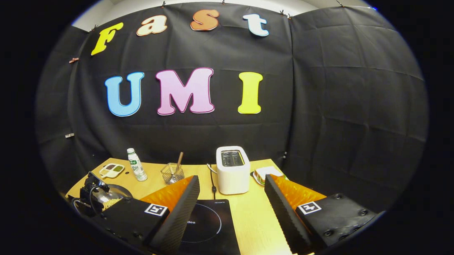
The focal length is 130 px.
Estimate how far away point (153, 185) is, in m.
0.507
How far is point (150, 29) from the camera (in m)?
0.630
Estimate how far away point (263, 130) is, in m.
0.951
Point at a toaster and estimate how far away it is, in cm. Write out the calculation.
Location: (232, 168)
Endpoints: (216, 171), (250, 169)
Apparent span = sqrt((250 - 216)^2 + (171 - 169)^2) = 34 px
Real span: about 12.1 cm
Distance from the camera = focal length * real span / apparent span = 130 * 12.1 / 34 = 46.3 cm
